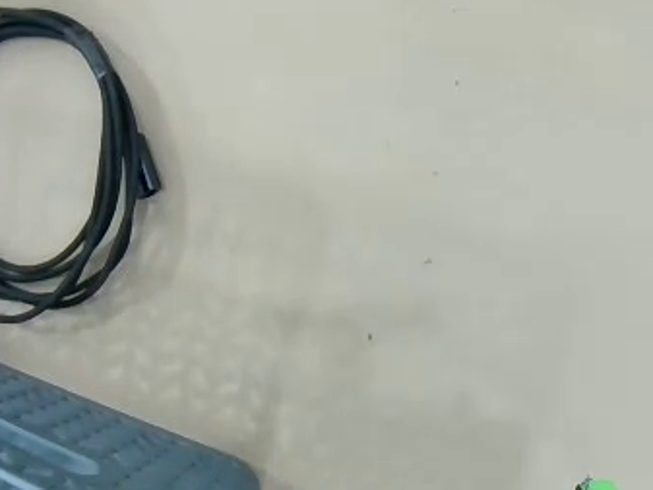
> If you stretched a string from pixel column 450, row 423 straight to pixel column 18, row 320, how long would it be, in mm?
232 mm.
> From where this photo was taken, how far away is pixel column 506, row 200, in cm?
33.1 cm.
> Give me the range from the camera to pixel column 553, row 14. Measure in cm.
32.6 cm.
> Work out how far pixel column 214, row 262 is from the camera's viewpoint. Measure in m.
0.352 m.
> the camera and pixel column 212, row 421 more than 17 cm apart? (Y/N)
Y.
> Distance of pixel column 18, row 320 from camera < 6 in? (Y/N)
N.
